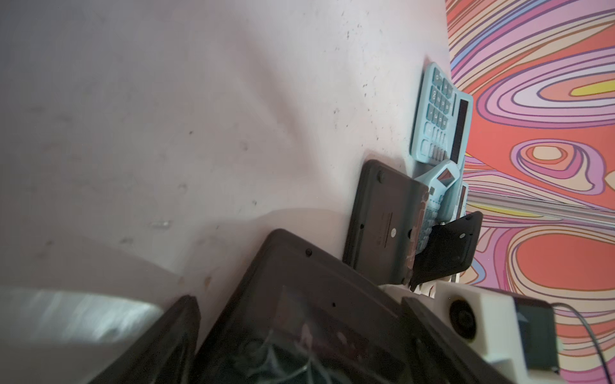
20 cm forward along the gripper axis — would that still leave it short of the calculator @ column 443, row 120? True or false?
True.
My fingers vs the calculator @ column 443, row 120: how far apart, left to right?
The off-center distance of the calculator @ column 443, row 120 from the gripper centerline is 19.6 cm right.
